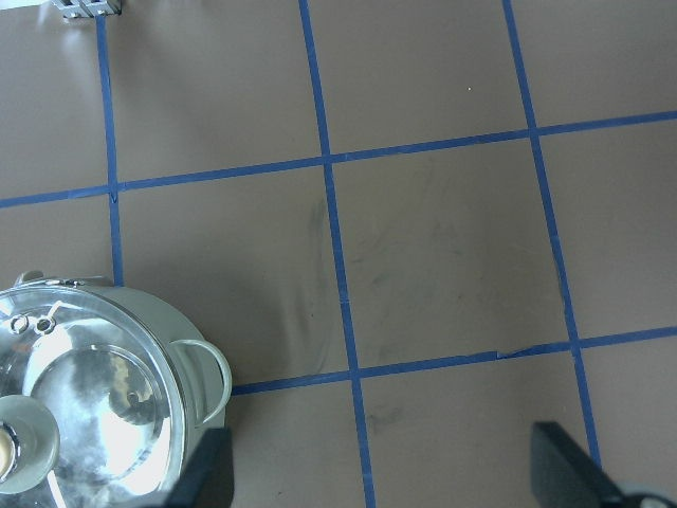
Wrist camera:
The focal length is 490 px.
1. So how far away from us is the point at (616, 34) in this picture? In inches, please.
22.4 inches from the camera.
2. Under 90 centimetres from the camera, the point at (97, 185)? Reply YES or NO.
YES.
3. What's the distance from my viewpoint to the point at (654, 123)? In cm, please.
Around 55.5 centimetres.
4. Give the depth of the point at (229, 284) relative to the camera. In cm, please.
Maybe 53.5 centimetres.
